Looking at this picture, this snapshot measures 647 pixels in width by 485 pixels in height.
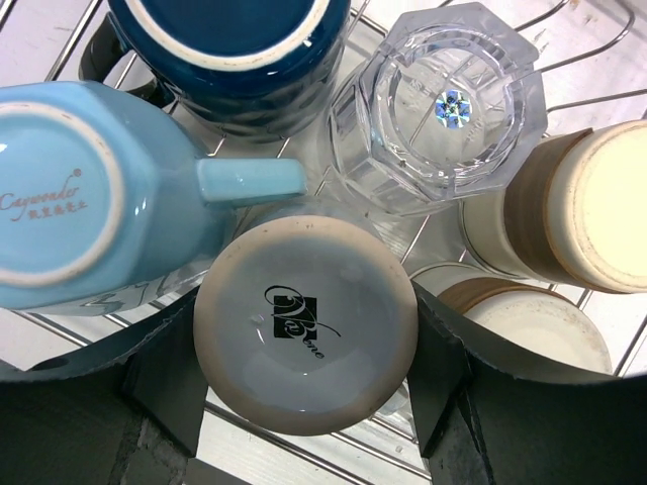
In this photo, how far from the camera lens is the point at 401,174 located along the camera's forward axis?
135 millimetres

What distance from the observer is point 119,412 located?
0.083 metres

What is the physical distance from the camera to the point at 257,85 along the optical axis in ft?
0.428

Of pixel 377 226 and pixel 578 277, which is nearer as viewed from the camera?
pixel 578 277

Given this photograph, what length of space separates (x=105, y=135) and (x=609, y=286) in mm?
176

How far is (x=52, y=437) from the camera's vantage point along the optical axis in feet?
0.252

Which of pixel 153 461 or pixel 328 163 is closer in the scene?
pixel 153 461

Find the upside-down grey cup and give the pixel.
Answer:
(305,321)

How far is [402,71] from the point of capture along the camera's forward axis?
132 mm

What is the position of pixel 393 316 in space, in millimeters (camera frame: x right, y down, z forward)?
(19, 21, 119)

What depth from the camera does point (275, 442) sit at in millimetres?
247

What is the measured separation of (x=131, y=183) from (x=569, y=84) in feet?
0.906

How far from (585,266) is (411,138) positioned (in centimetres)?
8.1

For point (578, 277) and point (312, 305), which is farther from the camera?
point (578, 277)

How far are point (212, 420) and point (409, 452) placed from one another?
129 millimetres

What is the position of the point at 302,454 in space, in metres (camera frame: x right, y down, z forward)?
(-0.017, 0.133, 0.250)

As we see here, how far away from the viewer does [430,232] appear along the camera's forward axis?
0.251 m

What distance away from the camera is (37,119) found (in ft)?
0.319
